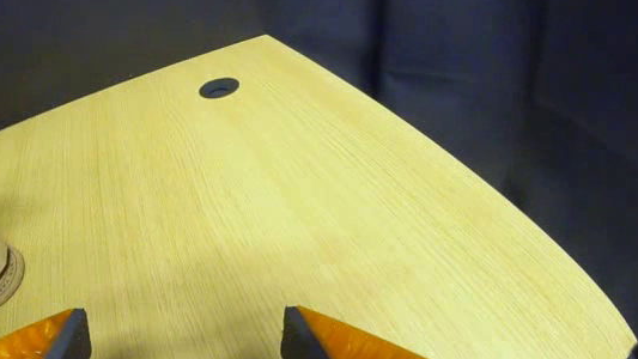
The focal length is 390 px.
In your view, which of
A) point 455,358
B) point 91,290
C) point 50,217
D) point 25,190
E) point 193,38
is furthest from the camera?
point 193,38

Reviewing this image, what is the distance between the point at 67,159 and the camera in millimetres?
375

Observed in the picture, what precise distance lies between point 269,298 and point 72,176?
0.27 metres

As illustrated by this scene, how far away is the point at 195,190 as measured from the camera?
33.1 cm

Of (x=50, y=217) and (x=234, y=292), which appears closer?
(x=234, y=292)

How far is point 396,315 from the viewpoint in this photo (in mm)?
235

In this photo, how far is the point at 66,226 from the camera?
0.29 m

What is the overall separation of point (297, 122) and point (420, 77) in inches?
11.00

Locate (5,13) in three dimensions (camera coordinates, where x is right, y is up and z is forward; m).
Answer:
(-0.381, 0.248, 0.325)

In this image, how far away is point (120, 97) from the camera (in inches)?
18.85

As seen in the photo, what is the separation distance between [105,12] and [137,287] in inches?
16.43

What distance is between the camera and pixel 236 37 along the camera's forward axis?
1.846 feet

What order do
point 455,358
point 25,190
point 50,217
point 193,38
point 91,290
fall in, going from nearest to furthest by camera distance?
1. point 455,358
2. point 91,290
3. point 50,217
4. point 25,190
5. point 193,38

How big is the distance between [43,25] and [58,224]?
0.32 m

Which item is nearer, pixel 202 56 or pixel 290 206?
pixel 290 206

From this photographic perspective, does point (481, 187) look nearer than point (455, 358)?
No

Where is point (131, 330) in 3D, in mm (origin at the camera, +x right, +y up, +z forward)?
(-118, -122, 223)

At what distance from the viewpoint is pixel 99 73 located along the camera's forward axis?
0.48 meters

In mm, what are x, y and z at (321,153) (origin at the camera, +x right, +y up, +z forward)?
(3, 27, 362)

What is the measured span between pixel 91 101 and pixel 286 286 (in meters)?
0.43

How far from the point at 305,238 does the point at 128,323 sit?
0.479ft

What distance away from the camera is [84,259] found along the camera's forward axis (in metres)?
0.27

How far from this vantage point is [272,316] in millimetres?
239
